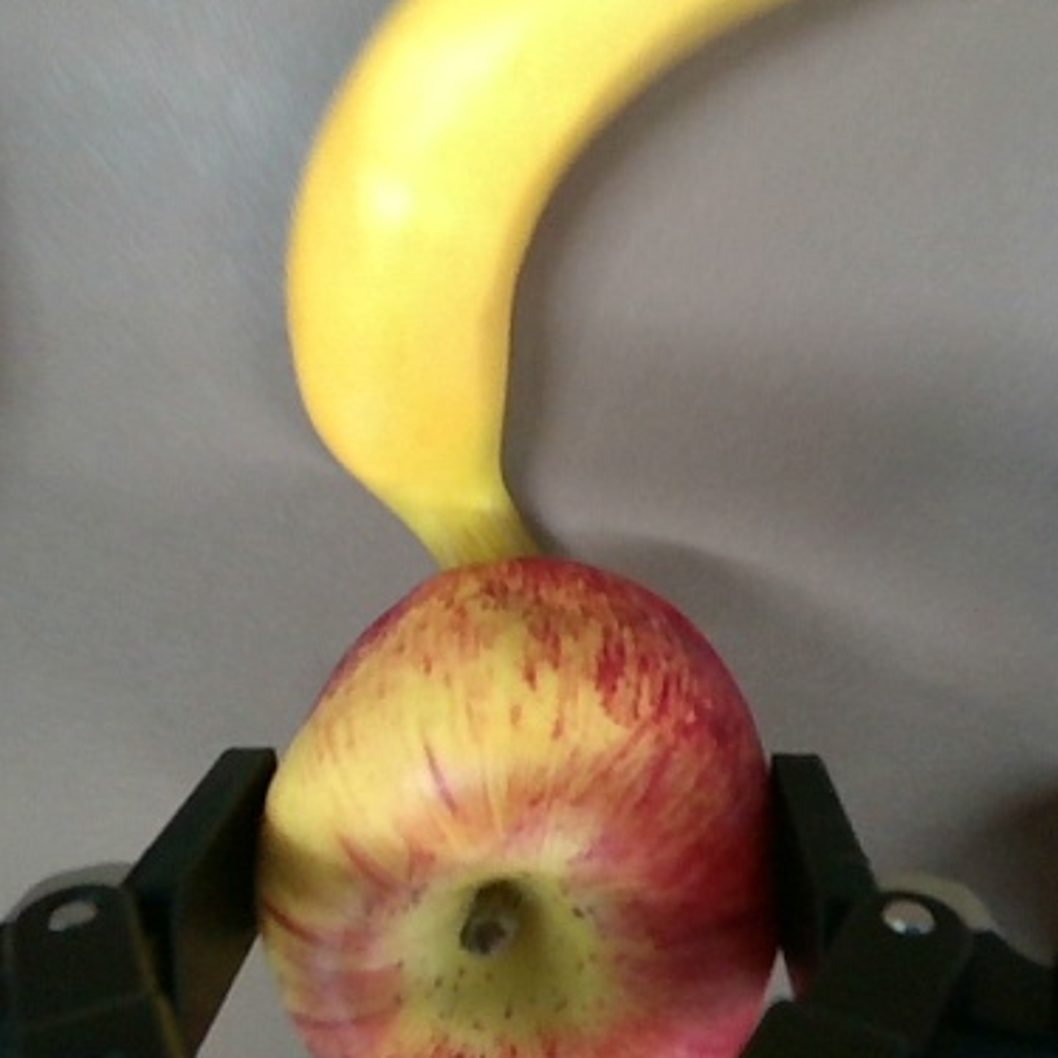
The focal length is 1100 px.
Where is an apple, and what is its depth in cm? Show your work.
Position in the image: (514, 881)
Edge pixels: (266, 822), (765, 822)
Size in the image = 765 - 266 = 499 px
Real size ≈ 6.4 cm
Depth = focal length * real size / size in the image = 1100 * 6.4 / 499 = 14.1 cm
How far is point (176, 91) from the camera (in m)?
0.21
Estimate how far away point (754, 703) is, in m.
0.22
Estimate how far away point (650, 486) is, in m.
0.21
